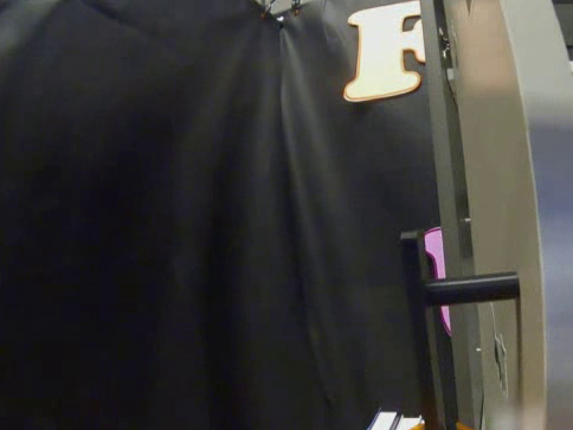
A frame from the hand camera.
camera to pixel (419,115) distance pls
Roughly 72.8cm.
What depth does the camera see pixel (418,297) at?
Somewhere near 9.9cm.
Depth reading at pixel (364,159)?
It's about 79.3cm away.
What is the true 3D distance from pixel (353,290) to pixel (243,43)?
Straight line: 69.6cm.
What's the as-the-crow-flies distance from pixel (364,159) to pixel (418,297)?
Estimated: 72.4cm.
